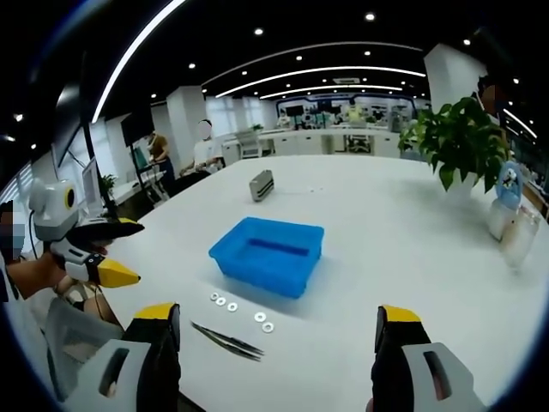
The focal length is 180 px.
What distance is the container near <267, 250> from the camera at (centimeters)? Digits only.
Answer:
35.2
Which is nearest the camera out of the surface at <326, 248> and the surface at <311, 196>?
Answer:
surface at <326, 248>
Measured from the camera, is the surface at <162, 282> farther than the surface at <260, 111>? (Y/N)
Answer:
N
Pick the nearer of the surface at <166, 118> and the surface at <341, 198>.
Answer:
surface at <341, 198>
